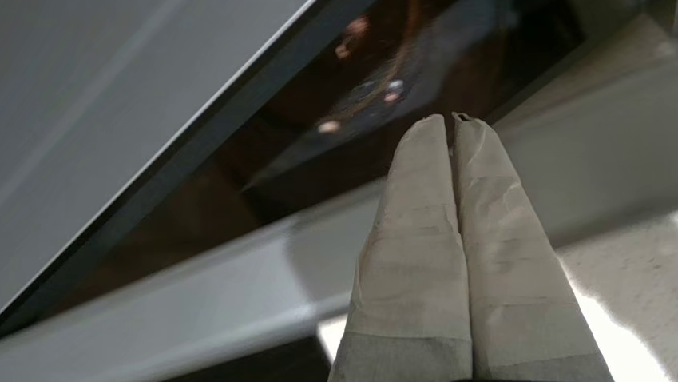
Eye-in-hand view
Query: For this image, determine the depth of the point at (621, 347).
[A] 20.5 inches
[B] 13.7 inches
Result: [B] 13.7 inches
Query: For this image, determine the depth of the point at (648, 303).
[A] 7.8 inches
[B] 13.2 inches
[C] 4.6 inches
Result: [B] 13.2 inches
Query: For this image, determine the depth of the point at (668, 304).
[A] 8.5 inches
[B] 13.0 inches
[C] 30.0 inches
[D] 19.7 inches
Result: [B] 13.0 inches
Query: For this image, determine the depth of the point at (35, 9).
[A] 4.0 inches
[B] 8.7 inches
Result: [B] 8.7 inches
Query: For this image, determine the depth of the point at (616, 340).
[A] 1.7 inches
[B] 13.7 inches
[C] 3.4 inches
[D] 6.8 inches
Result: [B] 13.7 inches
